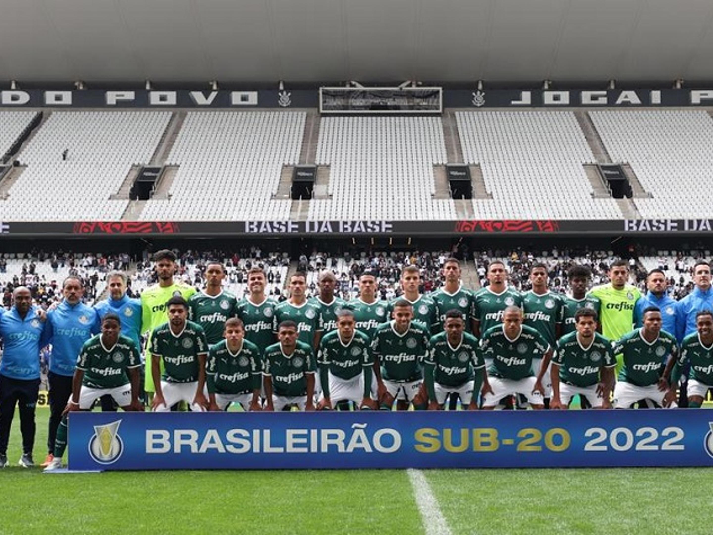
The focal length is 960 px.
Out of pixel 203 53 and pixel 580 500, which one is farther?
pixel 203 53

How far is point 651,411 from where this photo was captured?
28.8ft

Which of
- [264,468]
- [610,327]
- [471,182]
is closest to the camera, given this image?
[264,468]

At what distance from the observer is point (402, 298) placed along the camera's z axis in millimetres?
10238

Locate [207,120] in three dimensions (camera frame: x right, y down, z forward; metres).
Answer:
(-7.09, -6.97, 46.14)

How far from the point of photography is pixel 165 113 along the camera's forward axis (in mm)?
46697

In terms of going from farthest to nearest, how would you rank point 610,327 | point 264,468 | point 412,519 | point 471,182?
point 471,182 > point 610,327 > point 264,468 > point 412,519

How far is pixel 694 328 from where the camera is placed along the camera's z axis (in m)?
10.3

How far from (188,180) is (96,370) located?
32.7 metres

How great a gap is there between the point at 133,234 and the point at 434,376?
1175 inches

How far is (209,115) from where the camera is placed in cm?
4651

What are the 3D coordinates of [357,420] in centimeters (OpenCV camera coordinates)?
(1, 141, 886)

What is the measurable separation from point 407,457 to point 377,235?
97.4 feet

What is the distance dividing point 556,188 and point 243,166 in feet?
45.1

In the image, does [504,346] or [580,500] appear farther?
[504,346]

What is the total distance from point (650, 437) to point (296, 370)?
3568mm

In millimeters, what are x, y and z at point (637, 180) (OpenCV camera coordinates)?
(12081, -3756, 40945)

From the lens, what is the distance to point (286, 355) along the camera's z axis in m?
9.91

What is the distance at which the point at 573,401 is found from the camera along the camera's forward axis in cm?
1628

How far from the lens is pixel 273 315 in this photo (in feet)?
35.7

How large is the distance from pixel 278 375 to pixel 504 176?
32894 mm

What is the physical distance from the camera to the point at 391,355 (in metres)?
10.2
